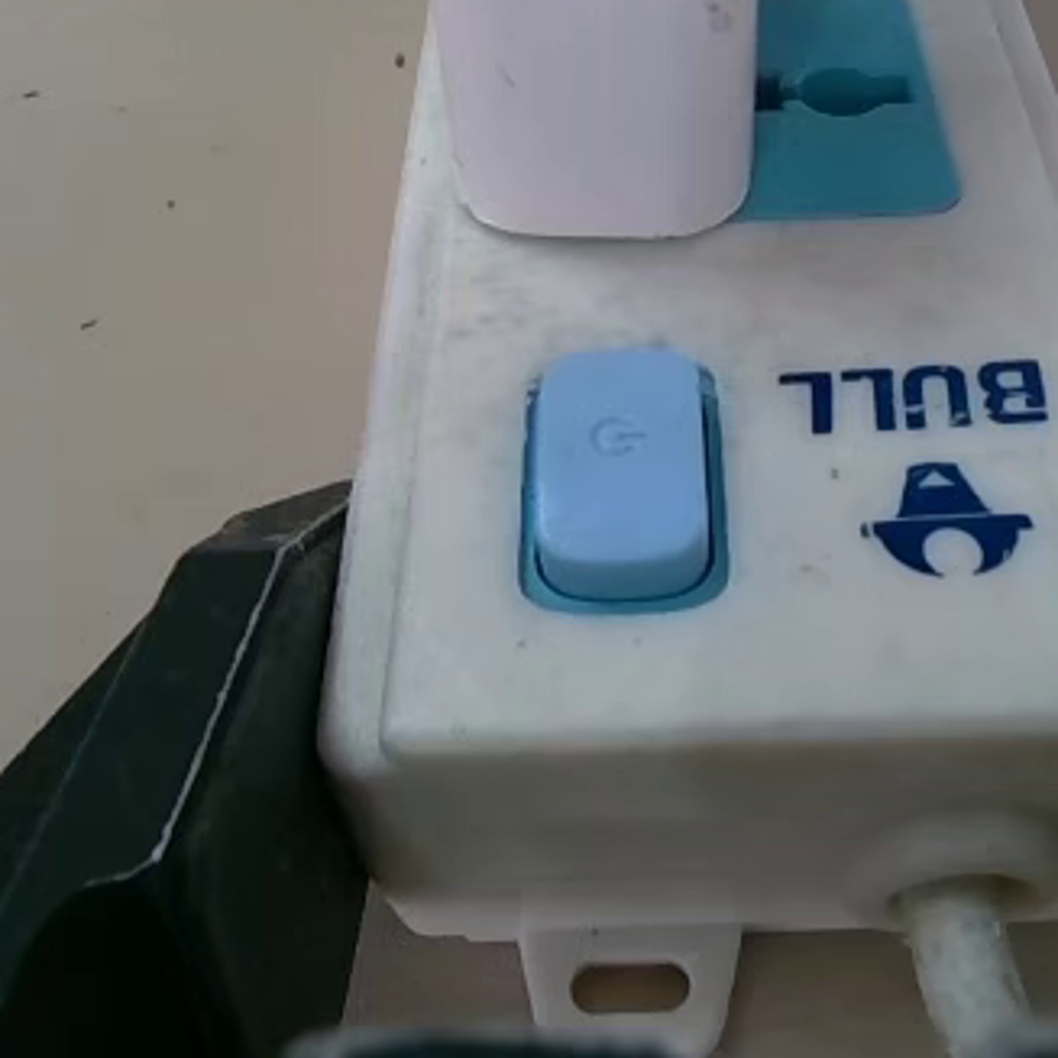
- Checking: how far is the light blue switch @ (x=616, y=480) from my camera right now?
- Around 8 centimetres.
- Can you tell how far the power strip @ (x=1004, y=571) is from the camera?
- Estimated at 8 centimetres.
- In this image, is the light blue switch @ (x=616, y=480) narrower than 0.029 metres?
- Yep.
